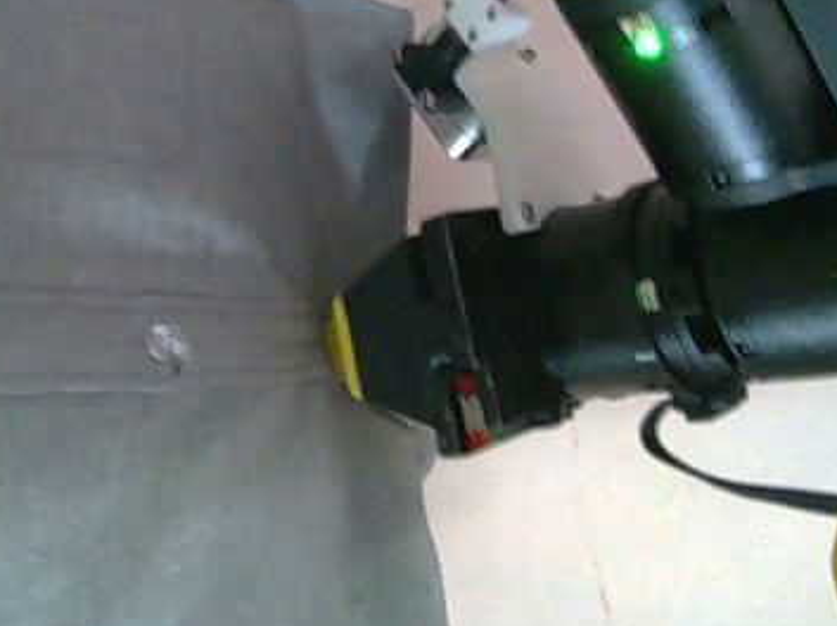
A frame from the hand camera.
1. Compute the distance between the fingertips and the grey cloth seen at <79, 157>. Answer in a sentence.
Measured at the fingertips, my distance to the grey cloth seen at <79, 157> is 23.0 cm.
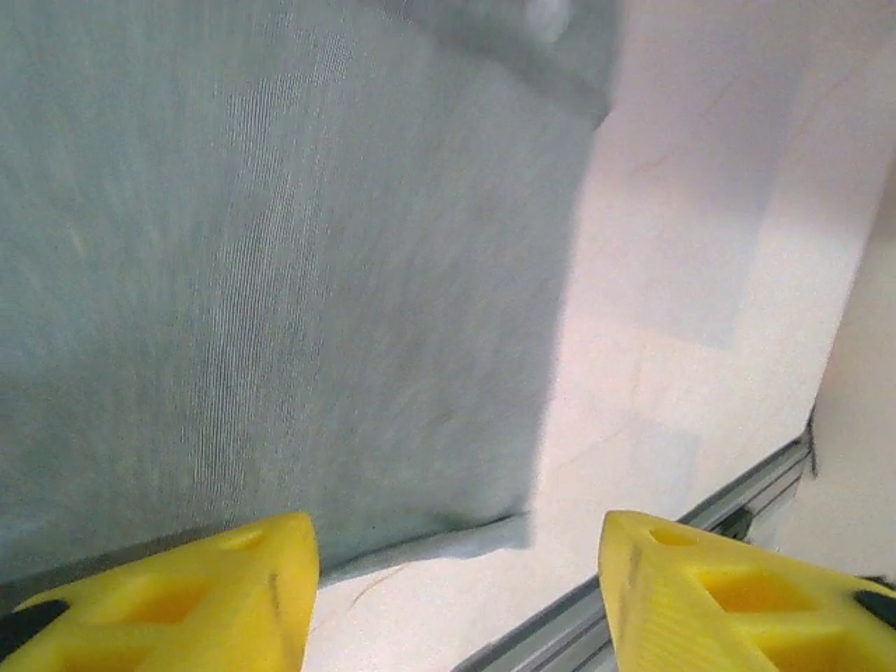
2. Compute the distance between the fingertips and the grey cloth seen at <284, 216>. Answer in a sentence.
Measured at the fingertips, my distance to the grey cloth is 7.5 cm.
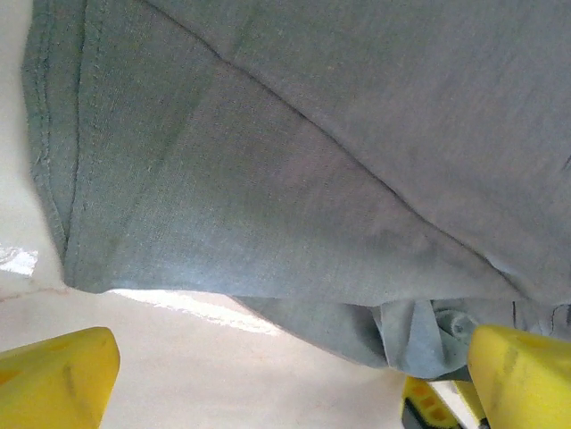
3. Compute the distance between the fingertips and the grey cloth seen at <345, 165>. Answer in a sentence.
Measured at the fingertips, my distance to the grey cloth is 12.7 cm.
